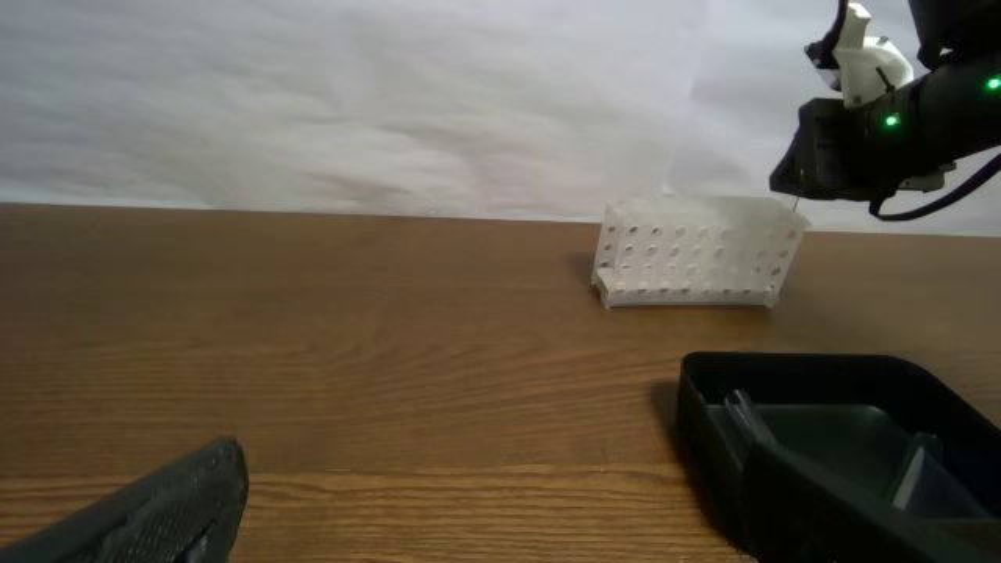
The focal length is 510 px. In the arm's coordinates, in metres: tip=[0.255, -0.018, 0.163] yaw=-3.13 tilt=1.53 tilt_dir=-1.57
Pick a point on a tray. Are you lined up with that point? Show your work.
Tray: pixel (712, 423)
Where the gripper would land if it went straight down: below the image
Offset right in the image ≈ 0.137 m
Offset up in the image ≈ 0.155 m
Image right, in the arm's axes = (cos(yaw), sin(yaw)) = (cos(-3.13), sin(-3.13)) = (-1.000, -0.012)
Image up, in the arm's axes = (-sin(yaw), cos(yaw)) = (0.012, -1.000)
Move = offset right * image right + offset up * image up = 0.137 * (-1.000, -0.012) + 0.155 * (0.012, -1.000) = (-0.135, -0.157) m
New position = tip + move = (0.255, -0.018) + (-0.135, -0.157) = (0.120, -0.175) m
Length of the move = sqrt((-0.135)^2 + (-0.157)^2) = 0.207 m
Lined up (within 0.02 m)? 0.207 >= 0.02, so no
